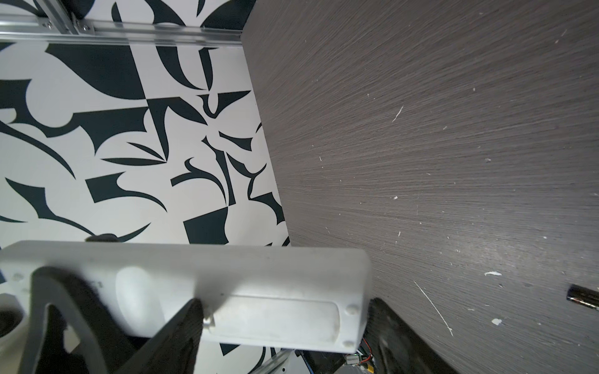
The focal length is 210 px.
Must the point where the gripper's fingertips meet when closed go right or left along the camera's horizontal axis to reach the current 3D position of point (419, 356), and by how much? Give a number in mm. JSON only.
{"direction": "right", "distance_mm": 41}

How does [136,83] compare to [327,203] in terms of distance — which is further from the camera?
[136,83]

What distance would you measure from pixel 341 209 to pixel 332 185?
0.167ft

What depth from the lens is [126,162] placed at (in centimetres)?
54.5

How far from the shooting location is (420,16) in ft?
0.786

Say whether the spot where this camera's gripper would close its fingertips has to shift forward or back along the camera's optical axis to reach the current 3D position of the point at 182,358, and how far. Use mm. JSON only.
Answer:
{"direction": "back", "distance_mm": 28}

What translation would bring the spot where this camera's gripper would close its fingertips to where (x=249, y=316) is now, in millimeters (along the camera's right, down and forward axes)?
(-15, 2, -4)

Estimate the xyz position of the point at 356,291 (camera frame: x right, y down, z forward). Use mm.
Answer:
(28, 39, 84)

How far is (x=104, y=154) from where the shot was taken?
0.523 metres

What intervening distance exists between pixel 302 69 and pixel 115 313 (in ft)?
1.485

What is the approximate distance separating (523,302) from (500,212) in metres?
0.096

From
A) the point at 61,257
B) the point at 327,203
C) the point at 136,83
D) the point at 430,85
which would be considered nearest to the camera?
the point at 61,257

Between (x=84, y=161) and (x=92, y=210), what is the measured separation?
11.3cm

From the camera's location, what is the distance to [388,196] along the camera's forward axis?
1.106 feet

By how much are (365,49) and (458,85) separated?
0.448 feet

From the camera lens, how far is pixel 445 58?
230mm

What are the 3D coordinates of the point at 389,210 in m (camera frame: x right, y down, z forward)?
(0.170, 0.034, 0.345)

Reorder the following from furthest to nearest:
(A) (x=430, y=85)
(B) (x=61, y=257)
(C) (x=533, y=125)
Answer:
(A) (x=430, y=85) > (C) (x=533, y=125) > (B) (x=61, y=257)

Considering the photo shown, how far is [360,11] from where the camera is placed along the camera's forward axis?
29.7 cm

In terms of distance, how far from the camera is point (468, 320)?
282 mm

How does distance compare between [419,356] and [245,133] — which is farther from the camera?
[245,133]

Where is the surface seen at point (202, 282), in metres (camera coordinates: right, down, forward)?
(-0.036, 0.038, 0.090)

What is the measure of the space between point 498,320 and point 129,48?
34.58 inches

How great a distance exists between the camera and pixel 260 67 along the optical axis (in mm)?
575

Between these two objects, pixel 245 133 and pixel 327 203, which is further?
pixel 245 133

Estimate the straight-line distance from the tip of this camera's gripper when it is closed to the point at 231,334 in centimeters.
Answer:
2.6

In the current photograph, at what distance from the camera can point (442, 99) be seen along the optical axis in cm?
24.3
